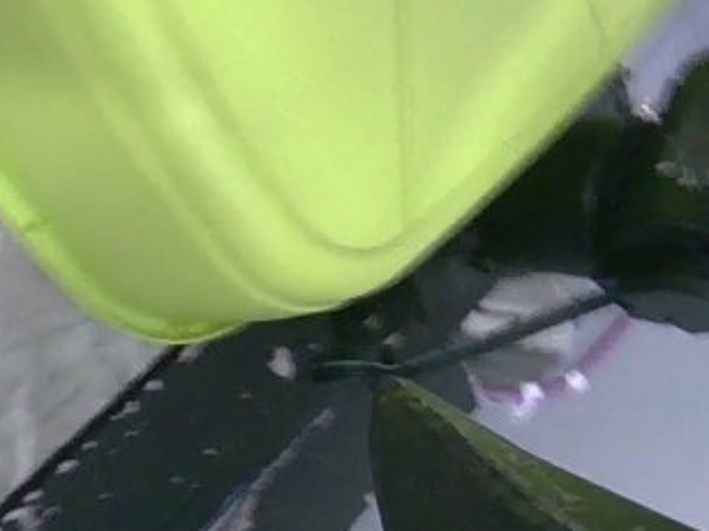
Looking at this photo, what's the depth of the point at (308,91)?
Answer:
261 millimeters.
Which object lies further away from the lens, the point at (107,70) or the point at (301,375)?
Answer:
The point at (301,375).
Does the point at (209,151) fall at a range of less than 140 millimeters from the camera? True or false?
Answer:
False.
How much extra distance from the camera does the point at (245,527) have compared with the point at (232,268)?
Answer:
102 millimeters.
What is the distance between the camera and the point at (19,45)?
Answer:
232 millimeters.
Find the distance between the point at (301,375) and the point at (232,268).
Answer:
123 millimeters.
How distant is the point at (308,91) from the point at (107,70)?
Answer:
55 millimeters.
